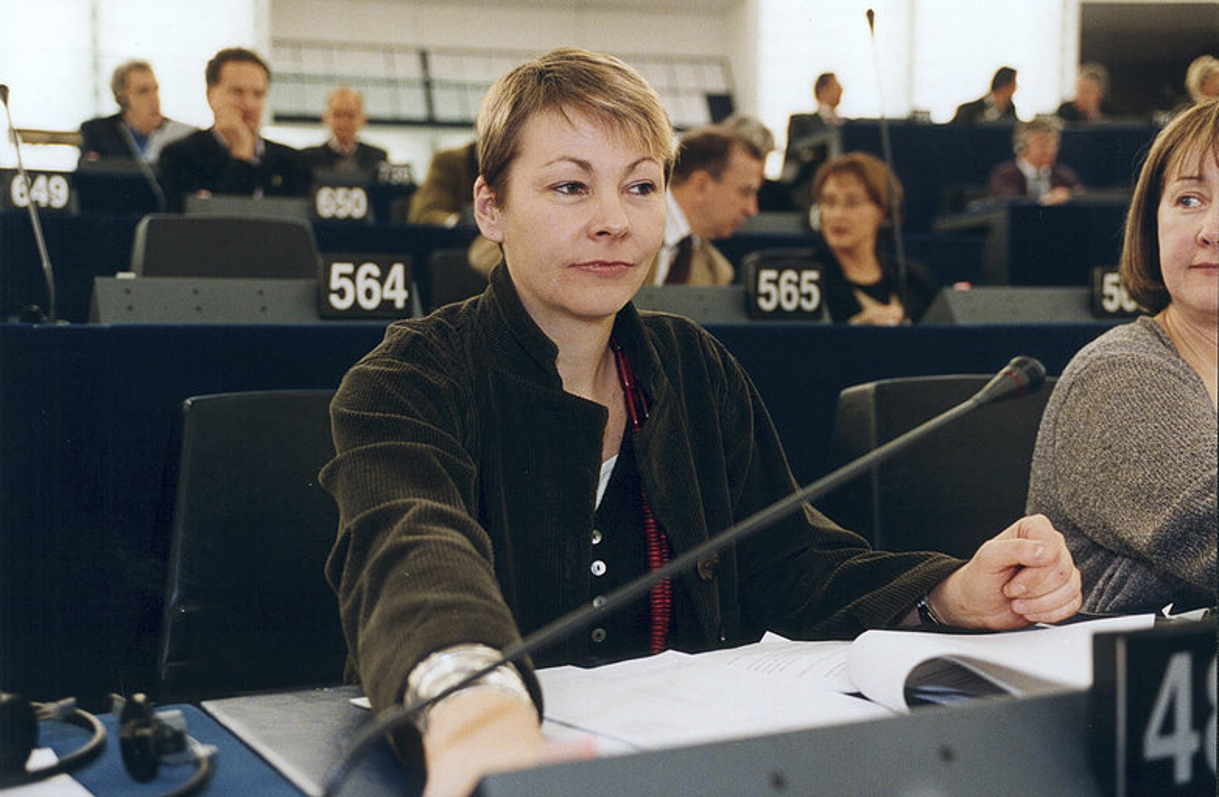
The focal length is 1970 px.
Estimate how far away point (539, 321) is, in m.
1.608
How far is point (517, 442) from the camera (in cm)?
154.2
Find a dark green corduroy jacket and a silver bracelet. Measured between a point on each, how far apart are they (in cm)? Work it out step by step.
Dark green corduroy jacket: at (528, 486), depth ≈ 154.3 cm
Silver bracelet: at (458, 671), depth ≈ 115.2 cm
Difference in the image plane ≈ 9.4 cm
Depth difference = 154.3 − 115.2 = 39.1 cm
Straight-line distance = √(difference in the image plane² + depth difference²) = √(9.4² + 39.1²) = 40.2 cm
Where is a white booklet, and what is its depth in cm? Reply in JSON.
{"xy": [808, 681], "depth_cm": 132.5}
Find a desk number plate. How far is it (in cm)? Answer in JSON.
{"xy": [365, 287], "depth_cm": 258.3}
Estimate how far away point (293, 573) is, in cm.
178.9
